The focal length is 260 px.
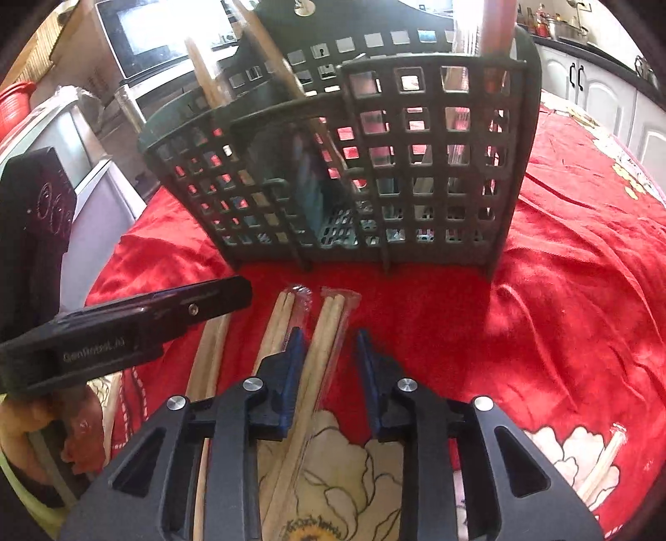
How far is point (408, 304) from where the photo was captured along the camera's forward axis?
12.2 centimetres

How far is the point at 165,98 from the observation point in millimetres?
651

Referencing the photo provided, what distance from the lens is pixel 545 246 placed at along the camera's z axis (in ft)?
0.334

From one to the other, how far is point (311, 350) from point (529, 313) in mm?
107

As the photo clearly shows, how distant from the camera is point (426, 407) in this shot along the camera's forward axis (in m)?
0.066

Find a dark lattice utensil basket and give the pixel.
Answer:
(354, 166)

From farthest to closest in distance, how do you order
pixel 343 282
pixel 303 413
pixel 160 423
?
pixel 343 282, pixel 303 413, pixel 160 423

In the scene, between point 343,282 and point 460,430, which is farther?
point 343,282

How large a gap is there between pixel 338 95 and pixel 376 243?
7.8 centimetres

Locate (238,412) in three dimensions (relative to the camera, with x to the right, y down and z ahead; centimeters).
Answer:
(-2.6, 3.9, 6.0)

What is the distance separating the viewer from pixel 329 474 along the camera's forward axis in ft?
0.271

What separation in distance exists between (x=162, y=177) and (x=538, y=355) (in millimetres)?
214

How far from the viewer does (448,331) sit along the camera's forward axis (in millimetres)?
107

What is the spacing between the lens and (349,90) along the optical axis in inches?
2.56

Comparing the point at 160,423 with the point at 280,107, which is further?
the point at 280,107

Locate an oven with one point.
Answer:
(166,37)

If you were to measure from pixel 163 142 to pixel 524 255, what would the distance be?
0.634ft

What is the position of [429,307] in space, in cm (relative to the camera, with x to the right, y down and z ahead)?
(4.8, 1.6, 11.7)

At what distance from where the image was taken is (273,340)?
0.125 meters
